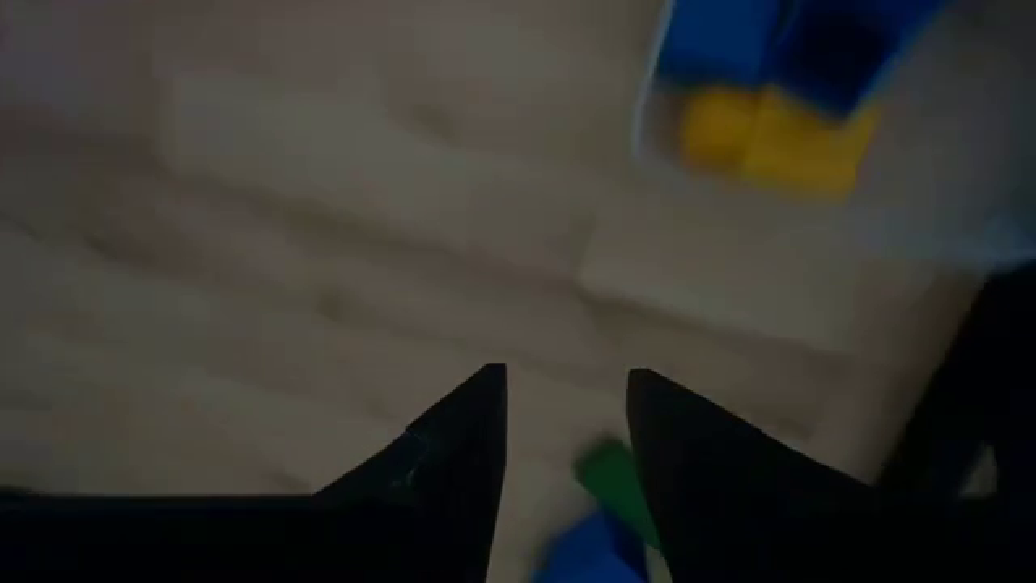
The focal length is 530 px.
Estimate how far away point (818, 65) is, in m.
0.16
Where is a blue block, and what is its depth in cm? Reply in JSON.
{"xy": [594, 556], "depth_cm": 24.6}
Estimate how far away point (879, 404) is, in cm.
23.7
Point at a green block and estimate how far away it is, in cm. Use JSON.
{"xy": [606, 468], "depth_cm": 24.9}
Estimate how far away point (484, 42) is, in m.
0.20
